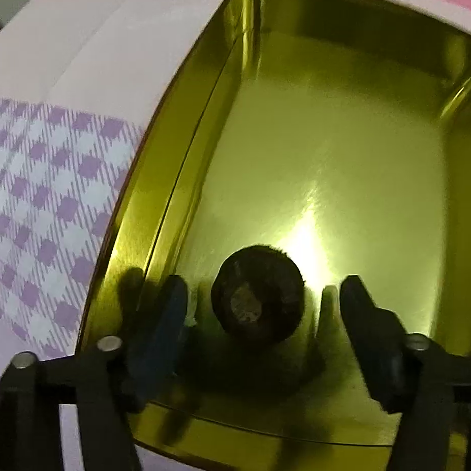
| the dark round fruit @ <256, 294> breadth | 36 millimeters |
